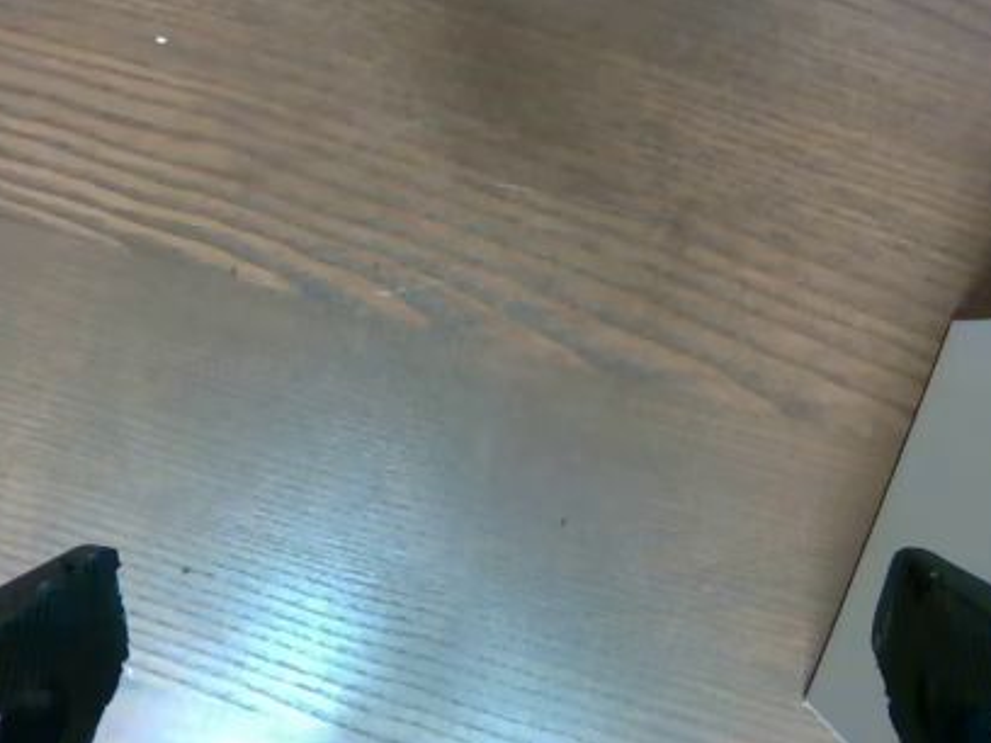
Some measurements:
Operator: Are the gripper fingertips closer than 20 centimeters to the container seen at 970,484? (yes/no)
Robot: No
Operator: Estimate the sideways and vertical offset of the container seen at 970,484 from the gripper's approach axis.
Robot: 18.9 centimeters to the right and 12.3 centimeters down
